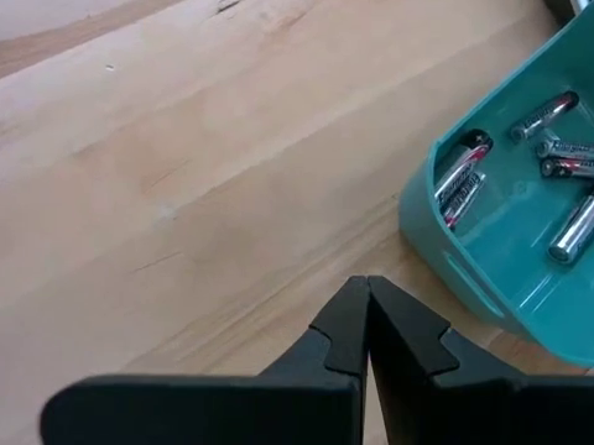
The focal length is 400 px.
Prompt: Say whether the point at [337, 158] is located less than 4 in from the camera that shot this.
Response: No

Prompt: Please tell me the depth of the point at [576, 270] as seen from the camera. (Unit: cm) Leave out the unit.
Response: 19.5

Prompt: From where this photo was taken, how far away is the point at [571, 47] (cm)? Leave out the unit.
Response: 19.3

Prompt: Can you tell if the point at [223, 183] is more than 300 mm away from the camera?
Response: No

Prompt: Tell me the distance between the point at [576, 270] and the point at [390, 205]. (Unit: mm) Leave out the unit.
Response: 104

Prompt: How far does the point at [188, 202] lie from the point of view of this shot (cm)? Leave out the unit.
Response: 19.0

